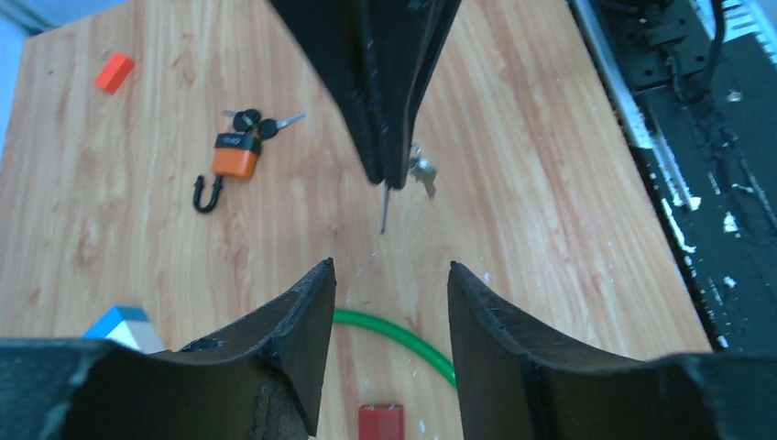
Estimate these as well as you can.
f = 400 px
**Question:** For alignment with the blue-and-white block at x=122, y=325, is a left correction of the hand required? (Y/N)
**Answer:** Y

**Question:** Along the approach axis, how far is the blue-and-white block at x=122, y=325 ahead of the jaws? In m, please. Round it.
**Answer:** Still 0.07 m.

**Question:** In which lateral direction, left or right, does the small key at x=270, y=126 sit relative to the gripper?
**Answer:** Left.

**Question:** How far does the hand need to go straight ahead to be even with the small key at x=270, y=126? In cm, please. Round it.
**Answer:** 26 cm along the approach axis.

